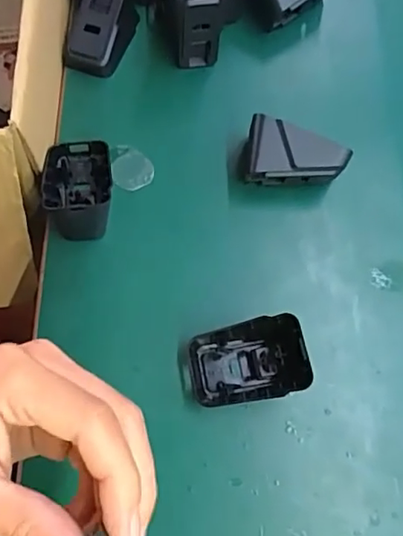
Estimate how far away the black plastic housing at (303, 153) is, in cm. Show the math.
Edge pixels: (246, 141), (345, 168)
Actual size ≈ 6.9 cm
Apparent size = √((345 - 246)² + (168 - 141)²) = 103 px
Focal length ≈ 550 px
Distance from the camera = focal length × actual size / apparent size = 550 × 6.9 / 103 = 36.8 cm
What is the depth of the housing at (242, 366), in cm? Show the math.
Edge pixels: (190, 379), (307, 349)
Actual size ≈ 7.1 cm
Apparent size = √((307 - 190)² + (379 - 349)²) = 121 px
Distance from the camera = focal length × actual size / apparent size = 550 × 7.1 / 121 = 32.3 cm
